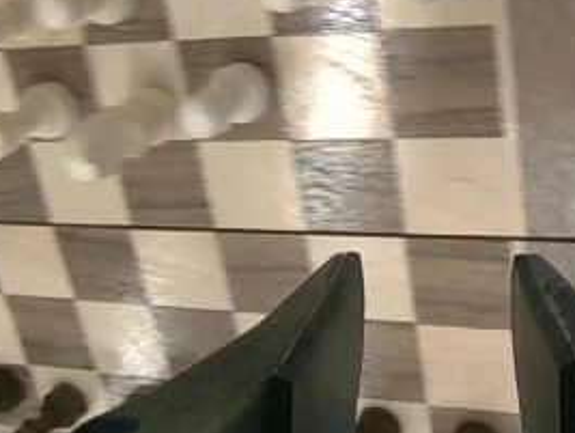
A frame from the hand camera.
What's the camera's distance to the surface at (x=240, y=102)?
A) 63.0 cm
B) 38.1 cm
C) 13.9 cm
D) 23.0 cm
D
Report the depth value at the surface at (x=573, y=102).
A) 20.1 cm
B) 2.0 cm
C) 9.4 cm
D) 4.4 cm
A
I'd like the distance from the camera to the surface at (x=369, y=263).
A) 24.8 cm
B) 15.3 cm
C) 40.0 cm
D) 9.5 cm
A
i need the depth for the surface at (x=188, y=74)
A) 47.5 cm
B) 24.6 cm
C) 12.8 cm
D) 91.4 cm
B
